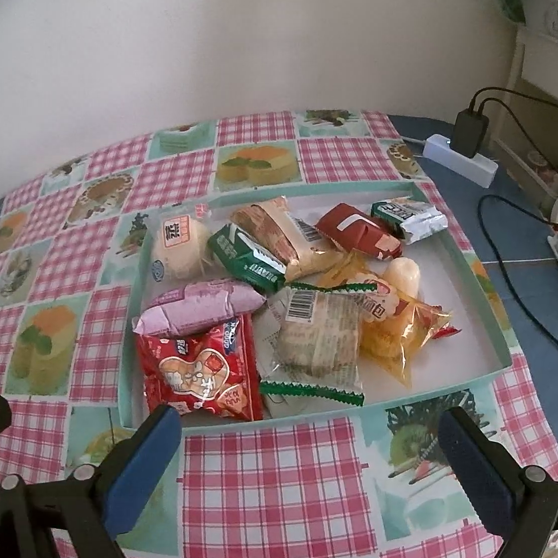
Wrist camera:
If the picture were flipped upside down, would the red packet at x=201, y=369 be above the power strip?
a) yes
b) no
a) yes
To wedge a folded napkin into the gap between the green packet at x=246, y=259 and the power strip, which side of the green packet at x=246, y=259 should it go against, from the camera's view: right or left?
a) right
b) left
a) right
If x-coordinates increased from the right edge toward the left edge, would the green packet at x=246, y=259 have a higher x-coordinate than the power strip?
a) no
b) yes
b) yes
